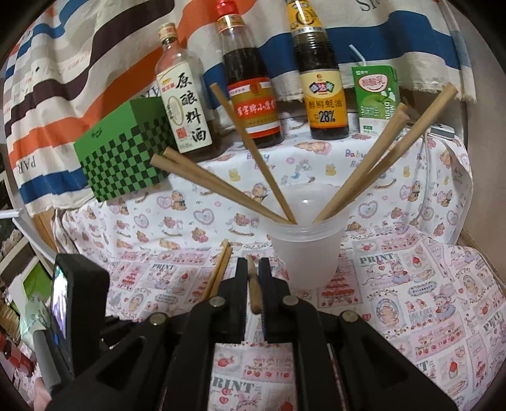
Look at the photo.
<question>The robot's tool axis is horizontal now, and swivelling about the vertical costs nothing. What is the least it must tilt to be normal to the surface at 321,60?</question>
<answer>9°</answer>
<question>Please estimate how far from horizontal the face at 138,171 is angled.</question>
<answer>86°</answer>
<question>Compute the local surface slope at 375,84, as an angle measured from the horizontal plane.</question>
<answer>87°</answer>
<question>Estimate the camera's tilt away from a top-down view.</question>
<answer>63°</answer>
